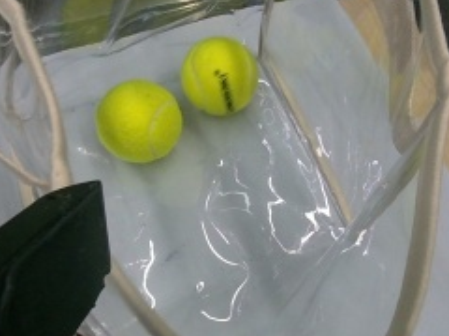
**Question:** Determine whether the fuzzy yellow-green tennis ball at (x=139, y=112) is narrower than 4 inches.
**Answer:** Yes

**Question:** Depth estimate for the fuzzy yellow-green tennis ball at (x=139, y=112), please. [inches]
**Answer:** 12.0

